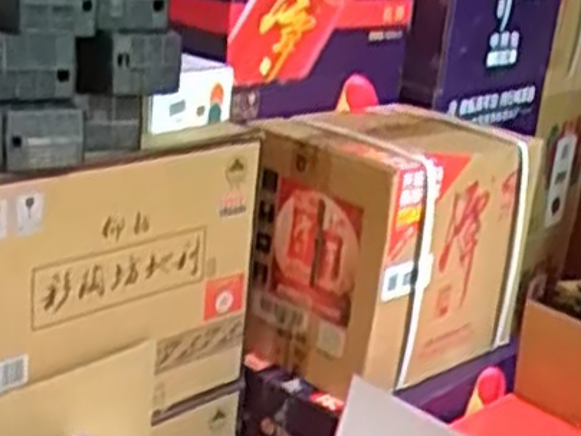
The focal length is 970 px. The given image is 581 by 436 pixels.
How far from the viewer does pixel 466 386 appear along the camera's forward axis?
1210 mm

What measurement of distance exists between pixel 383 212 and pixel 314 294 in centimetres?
15.8

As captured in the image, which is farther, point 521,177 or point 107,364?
point 521,177

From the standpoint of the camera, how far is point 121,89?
2.952ft

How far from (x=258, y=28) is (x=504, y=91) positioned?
49.4 centimetres

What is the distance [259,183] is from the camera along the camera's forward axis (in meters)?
1.09

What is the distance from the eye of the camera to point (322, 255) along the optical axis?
1.12m

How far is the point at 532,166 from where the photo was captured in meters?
1.23

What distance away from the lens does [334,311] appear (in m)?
1.12

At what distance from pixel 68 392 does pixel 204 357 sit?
0.710 feet

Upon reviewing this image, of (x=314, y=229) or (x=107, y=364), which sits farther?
(x=314, y=229)

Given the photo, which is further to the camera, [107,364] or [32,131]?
[107,364]

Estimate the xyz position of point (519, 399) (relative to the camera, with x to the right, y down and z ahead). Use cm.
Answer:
(29.4, 23.2, 124.3)

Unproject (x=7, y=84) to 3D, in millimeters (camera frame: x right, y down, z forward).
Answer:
(-243, -115, 835)

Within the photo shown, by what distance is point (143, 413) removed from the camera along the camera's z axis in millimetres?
1056

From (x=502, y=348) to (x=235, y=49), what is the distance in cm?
51.7

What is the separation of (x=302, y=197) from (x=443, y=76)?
0.36 metres

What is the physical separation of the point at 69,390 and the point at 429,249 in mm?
432

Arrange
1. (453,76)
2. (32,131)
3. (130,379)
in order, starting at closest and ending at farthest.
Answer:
(32,131)
(130,379)
(453,76)

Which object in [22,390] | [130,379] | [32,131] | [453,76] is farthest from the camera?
[453,76]

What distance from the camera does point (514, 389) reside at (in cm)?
125.7

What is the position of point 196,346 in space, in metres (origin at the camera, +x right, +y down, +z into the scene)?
(-0.107, 0.146, 1.105)

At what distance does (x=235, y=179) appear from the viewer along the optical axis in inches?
41.76
